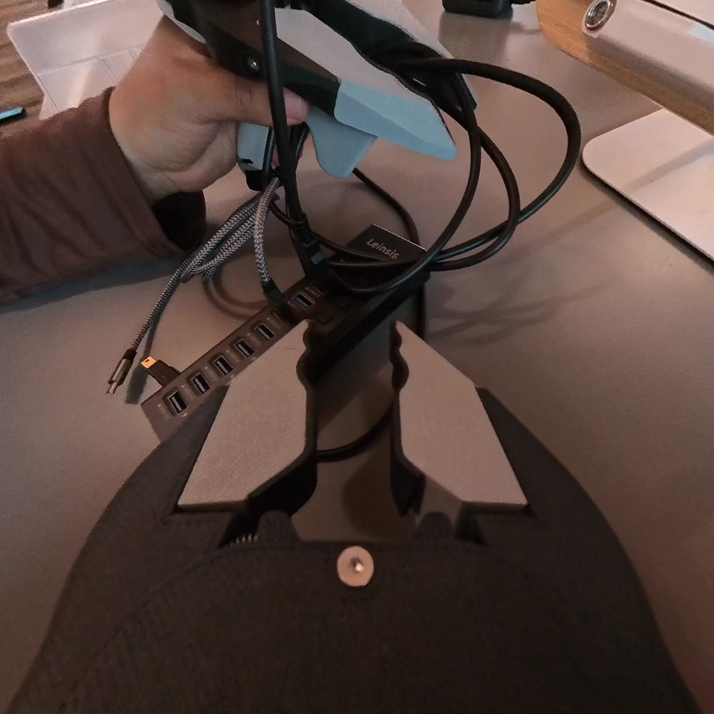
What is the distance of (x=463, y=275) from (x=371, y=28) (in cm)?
13.6

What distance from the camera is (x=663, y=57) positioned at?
0.411 feet

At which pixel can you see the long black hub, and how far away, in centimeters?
(224, 363), 15.9 centimeters

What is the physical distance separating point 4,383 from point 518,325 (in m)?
0.33

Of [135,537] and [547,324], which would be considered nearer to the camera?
[135,537]

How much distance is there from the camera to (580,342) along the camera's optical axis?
0.17 metres

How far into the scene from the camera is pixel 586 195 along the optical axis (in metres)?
0.22

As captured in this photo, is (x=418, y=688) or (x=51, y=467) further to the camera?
(x=51, y=467)

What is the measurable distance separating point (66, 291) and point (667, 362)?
1.282ft

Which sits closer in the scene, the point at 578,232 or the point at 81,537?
the point at 81,537

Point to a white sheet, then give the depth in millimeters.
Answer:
[84,42], 211 millimeters

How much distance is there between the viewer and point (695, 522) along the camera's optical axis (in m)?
0.13

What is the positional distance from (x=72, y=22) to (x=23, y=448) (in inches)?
10.90

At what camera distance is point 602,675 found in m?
0.04

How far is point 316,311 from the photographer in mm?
169

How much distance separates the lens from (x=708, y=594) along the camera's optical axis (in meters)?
0.12

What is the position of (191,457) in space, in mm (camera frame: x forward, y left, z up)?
(72, 38, -23)

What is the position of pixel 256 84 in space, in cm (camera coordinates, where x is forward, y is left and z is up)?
(14.3, 4.7, 12.7)

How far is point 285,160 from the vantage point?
0.12 m
